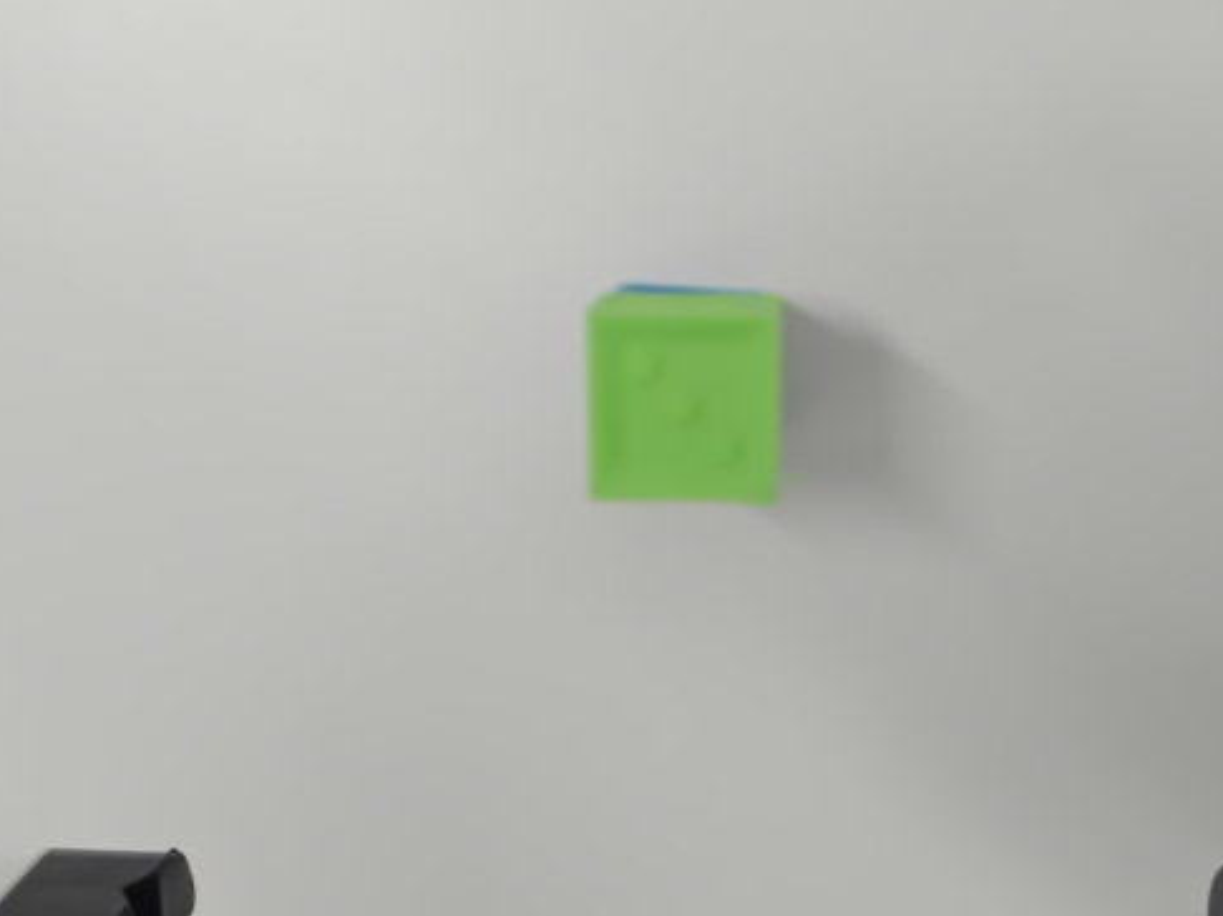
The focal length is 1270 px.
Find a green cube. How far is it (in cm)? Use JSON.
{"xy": [683, 358], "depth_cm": 34.9}
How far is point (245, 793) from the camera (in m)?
0.495
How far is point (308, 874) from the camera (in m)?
0.504
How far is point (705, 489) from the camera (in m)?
0.356
